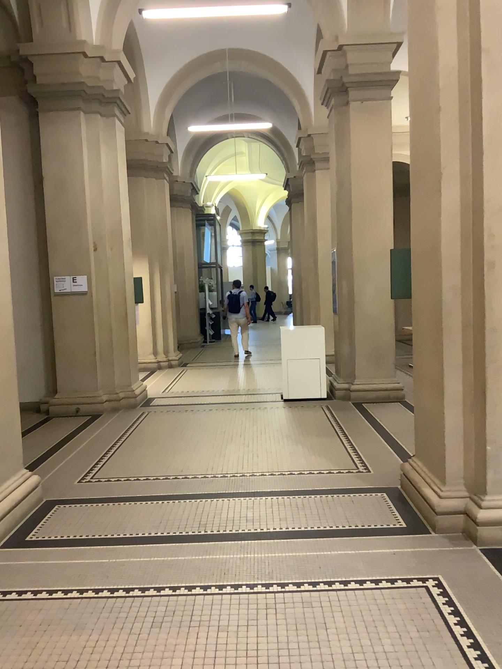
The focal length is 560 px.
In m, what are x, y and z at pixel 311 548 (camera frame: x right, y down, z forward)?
(0.36, 1.29, 3.25)

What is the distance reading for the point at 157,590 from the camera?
285cm

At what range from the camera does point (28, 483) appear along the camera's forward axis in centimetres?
404

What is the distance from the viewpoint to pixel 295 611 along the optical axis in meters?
2.62

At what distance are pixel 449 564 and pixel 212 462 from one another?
2.38 m

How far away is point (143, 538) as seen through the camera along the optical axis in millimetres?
3467

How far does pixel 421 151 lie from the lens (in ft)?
11.7

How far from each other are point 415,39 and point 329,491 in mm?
3128

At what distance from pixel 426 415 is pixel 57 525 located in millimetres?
2590

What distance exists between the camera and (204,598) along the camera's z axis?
2.76 metres

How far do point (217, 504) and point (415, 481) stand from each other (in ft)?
4.59

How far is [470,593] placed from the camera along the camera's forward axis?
8.95ft

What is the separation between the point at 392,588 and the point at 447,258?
6.23ft

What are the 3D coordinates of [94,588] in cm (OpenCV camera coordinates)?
(-81, 136, 290)

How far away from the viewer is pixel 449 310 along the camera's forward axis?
343 cm

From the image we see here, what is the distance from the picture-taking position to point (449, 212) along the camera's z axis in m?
3.38

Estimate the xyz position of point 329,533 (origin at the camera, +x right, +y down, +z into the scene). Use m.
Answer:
(0.49, 1.28, 3.45)
